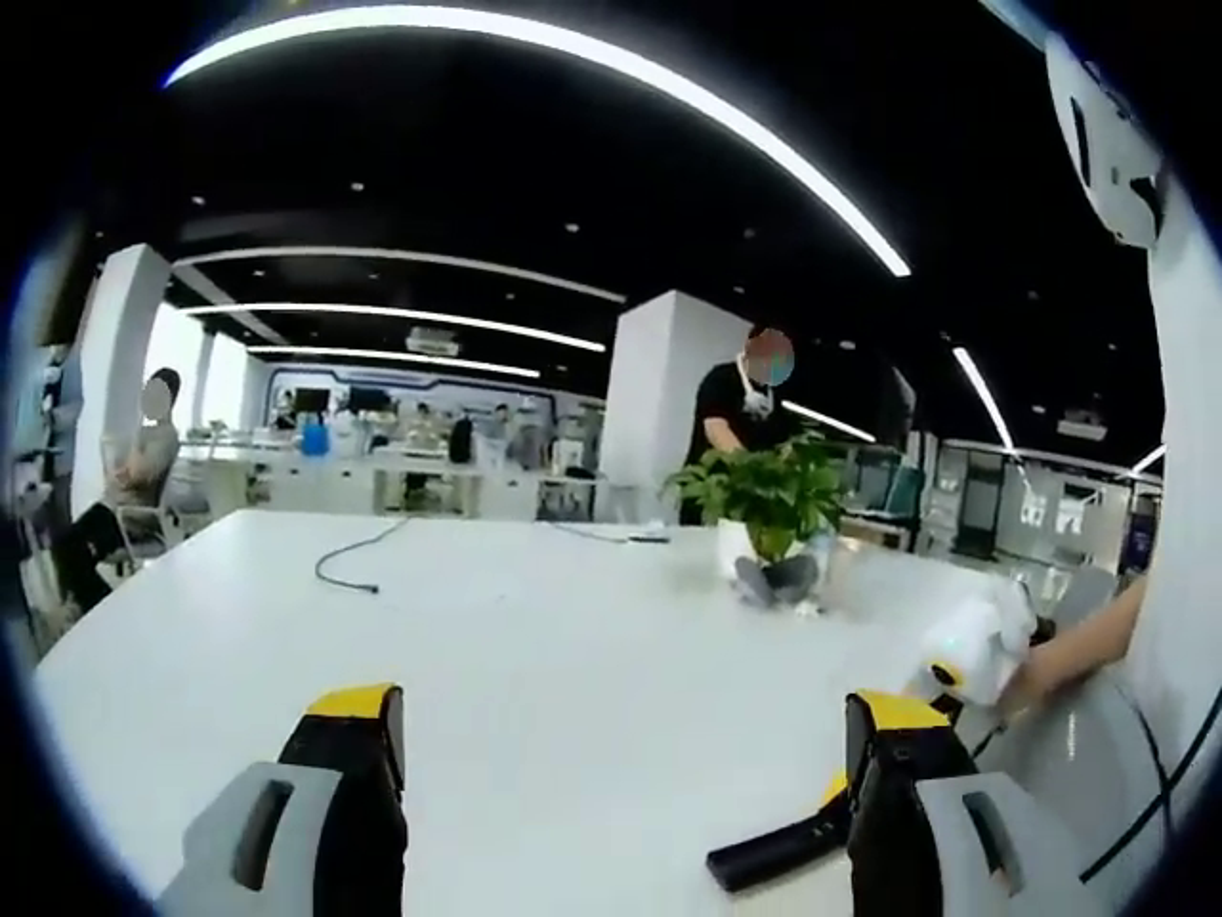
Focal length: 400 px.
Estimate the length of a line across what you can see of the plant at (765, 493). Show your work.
True size ~ 21.3 cm
Opposite edges: (739, 451), (795, 541)
Apparent size = sqrt((795 - 739)**2 + (541 - 451)**2) = 106 px
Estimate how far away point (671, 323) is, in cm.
295.6
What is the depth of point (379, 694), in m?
0.086
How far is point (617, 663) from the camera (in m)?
0.432
